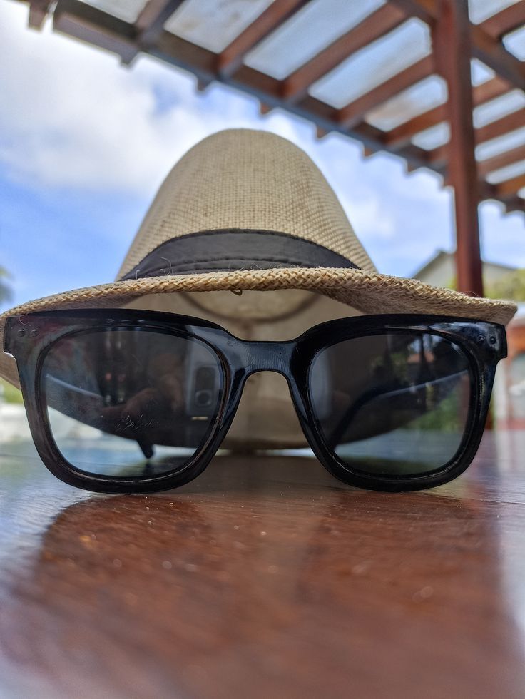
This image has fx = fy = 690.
Please tell me the depth of the sunglasses left lens near (x=130, y=400) as seen from the camera. No need to be exact. About 201 millimetres
How wide is the sunglasses left lens near (x=130, y=400), so I know how far to open the claw? No need to be exact. About 52 millimetres
